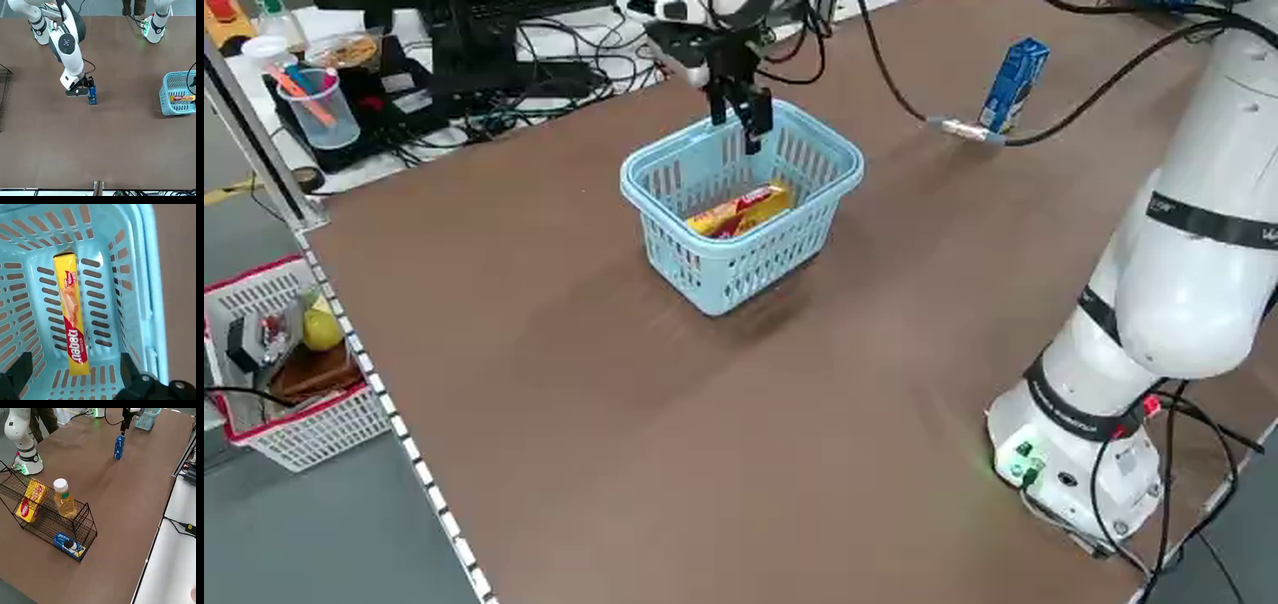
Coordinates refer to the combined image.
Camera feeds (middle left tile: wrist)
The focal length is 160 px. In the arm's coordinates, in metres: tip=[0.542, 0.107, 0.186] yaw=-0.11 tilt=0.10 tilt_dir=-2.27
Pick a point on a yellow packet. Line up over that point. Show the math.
Yellow packet: at (72, 330)
Where the gripper would land: (84, 324)
Offset right in the picture ≈ -0.018 m
Offset up in the picture ≈ -0.008 m
Picture right, in the arm's axes = (cos(yaw), sin(yaw)) = (cos(-0.11), sin(-0.11)) = (0.994, -0.110)
Picture up, in the arm's axes = (-sin(yaw), cos(yaw)) = (0.110, 0.994)
Move = offset right × picture right + offset up × picture up = -0.018 × (0.994, -0.110) + (-0.008) × (0.110, 0.994) = (-0.019, -0.006) m
Goal = tip + move = (0.542, 0.107) + (-0.019, -0.006) = (0.523, 0.101) m
Length of the move = √((-0.019)² + (-0.006)²) = 0.01992 m
Already lined up (within 0.02 m)? 0.01992 < 0.02, so yes
